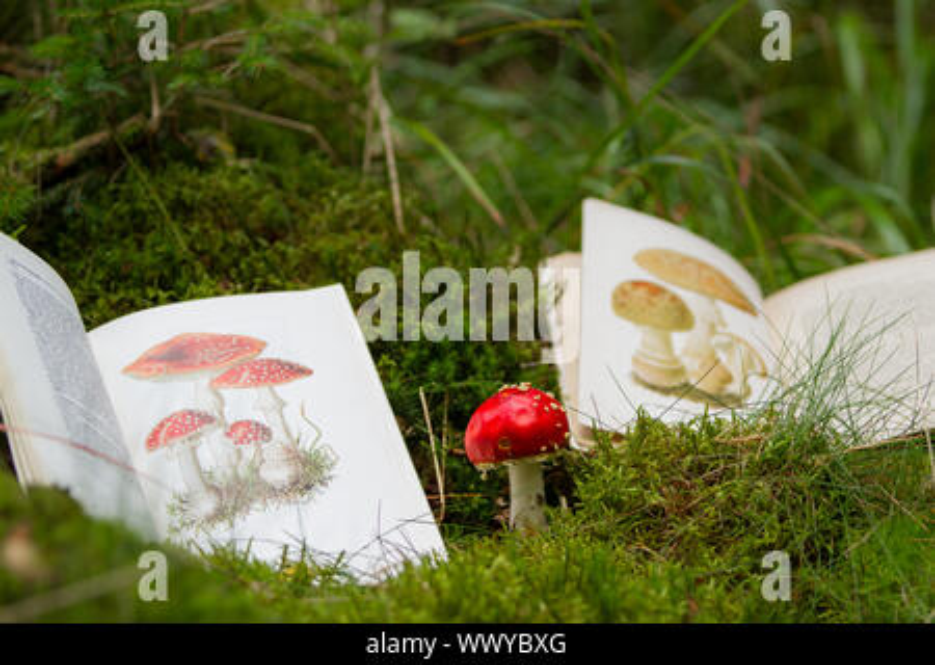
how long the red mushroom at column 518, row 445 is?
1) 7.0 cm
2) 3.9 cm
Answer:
1
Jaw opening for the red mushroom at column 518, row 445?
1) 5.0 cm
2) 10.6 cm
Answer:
1
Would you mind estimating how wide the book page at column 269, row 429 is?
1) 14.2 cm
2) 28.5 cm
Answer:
1
